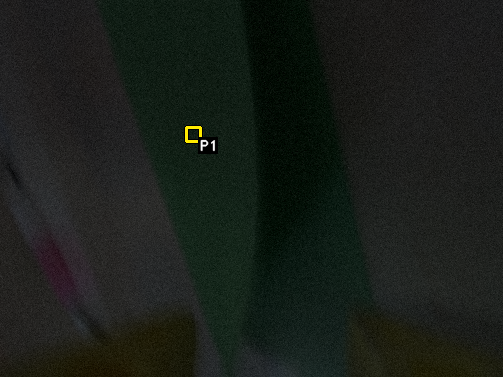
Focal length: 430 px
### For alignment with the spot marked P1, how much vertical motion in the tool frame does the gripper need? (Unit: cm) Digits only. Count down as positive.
-2.2

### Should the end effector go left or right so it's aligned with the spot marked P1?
left

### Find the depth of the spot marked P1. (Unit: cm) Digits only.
14.0

